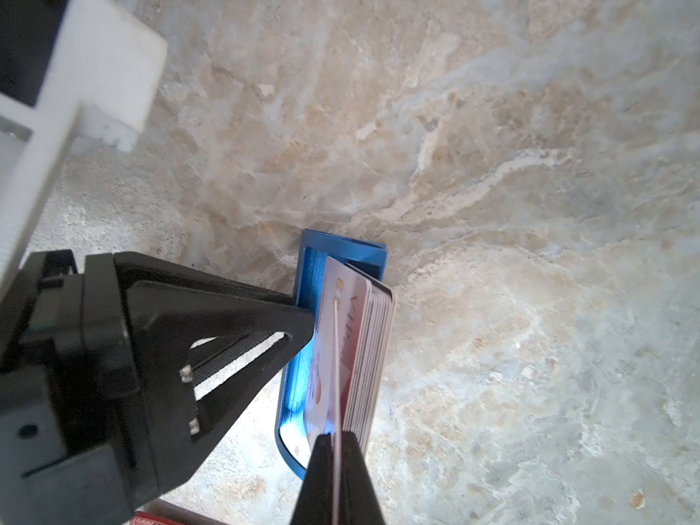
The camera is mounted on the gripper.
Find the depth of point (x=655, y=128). Around 147mm.
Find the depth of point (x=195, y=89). Around 158mm.
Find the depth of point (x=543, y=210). Around 153mm.
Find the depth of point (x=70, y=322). Around 72mm.
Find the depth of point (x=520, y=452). Around 167mm.
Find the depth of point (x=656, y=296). Around 154mm.
